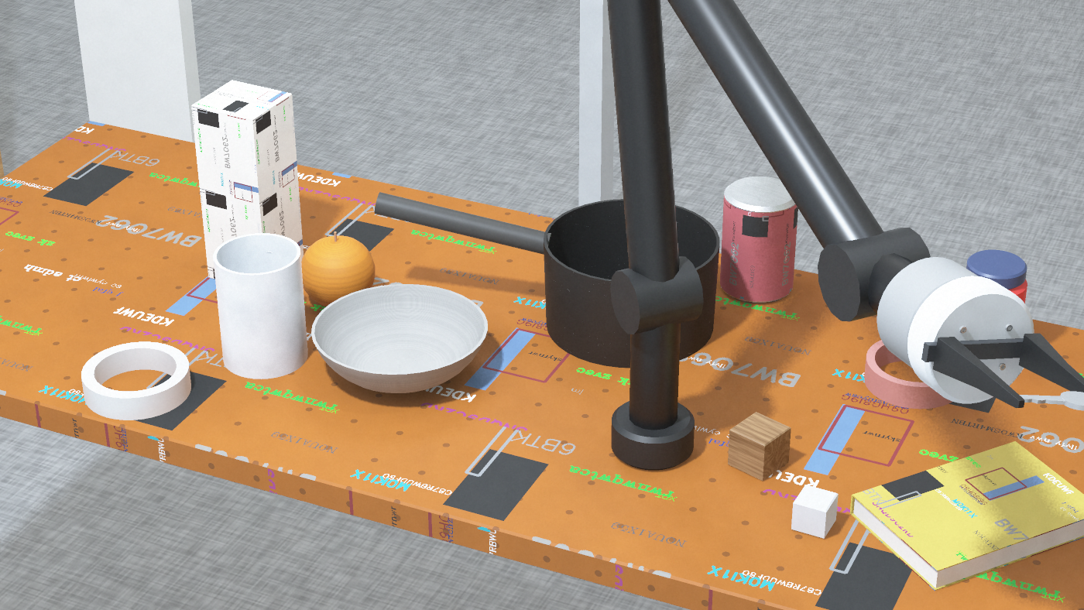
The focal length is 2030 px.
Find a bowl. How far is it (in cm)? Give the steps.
Location: (399, 337)
Opposite edges: (312, 338), (484, 338)
Size in the image = 484 − 312 = 172 px
Physical size ≈ 16.2 cm
Depth = focal length × physical size ÷ size in the image = 2030 × 16.2 ÷ 172 = 191.2 cm
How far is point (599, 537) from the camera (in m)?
1.70
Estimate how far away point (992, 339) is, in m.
1.30
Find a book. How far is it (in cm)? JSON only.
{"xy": [972, 514], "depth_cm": 169.1}
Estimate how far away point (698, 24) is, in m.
1.53
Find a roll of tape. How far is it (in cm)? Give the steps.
Location: (139, 399)
Opposite edges: (83, 386), (190, 375)
Size in the image = √((190 − 83)² + (386 − 375)²) = 108 px
Physical size ≈ 9.7 cm
Depth = focal length × physical size ÷ size in the image = 2030 × 9.7 ÷ 108 = 182.3 cm
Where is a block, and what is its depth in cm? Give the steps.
Location: (814, 511)
Opposite edges: (808, 533), (820, 489)
Size in the image = √((820 − 808)² + (533 − 489)²) = 46 px
Physical size ≈ 3.8 cm
Depth = focal length × physical size ÷ size in the image = 2030 × 3.8 ÷ 46 = 167.7 cm
